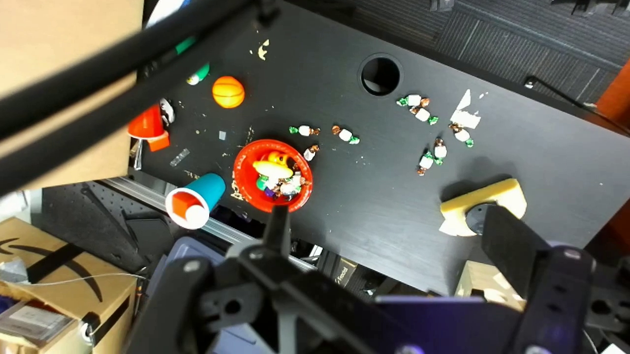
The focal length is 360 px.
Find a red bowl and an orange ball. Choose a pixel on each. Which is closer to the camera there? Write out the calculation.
Red bowl: pixel (246, 189), depth ≈ 79.4 cm
Orange ball: pixel (228, 92), depth ≈ 72.2 cm
Comparison: 72.2 < 79.4
Answer: orange ball
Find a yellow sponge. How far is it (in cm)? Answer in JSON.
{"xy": [480, 197], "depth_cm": 71.3}
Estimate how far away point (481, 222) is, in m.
0.729
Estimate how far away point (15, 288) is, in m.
0.771
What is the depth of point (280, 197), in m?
0.800
